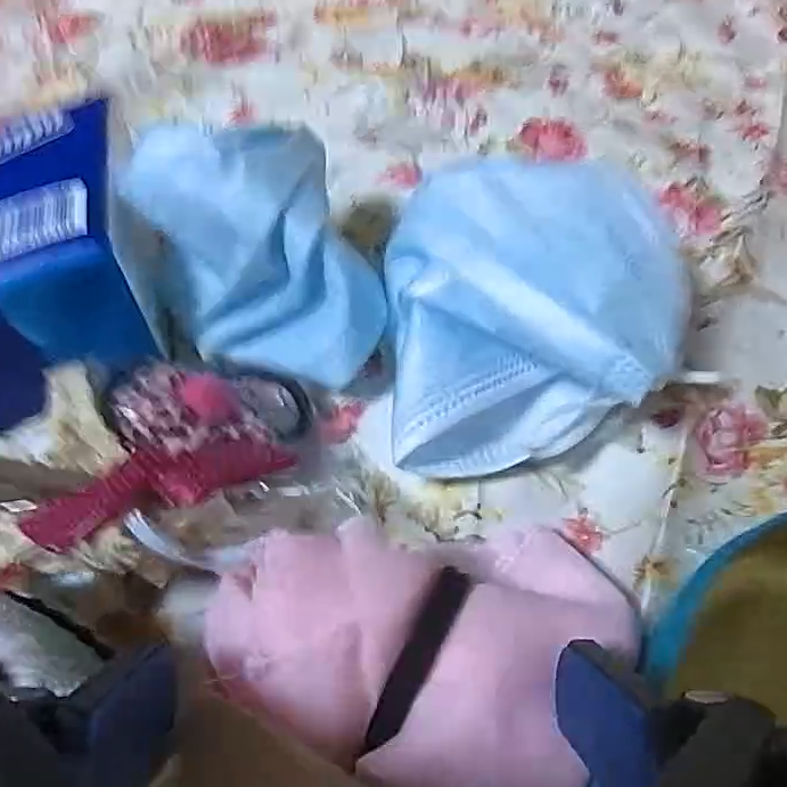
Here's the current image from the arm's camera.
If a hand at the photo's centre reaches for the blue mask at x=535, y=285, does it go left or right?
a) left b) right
b
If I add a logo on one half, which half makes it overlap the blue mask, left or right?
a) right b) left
a
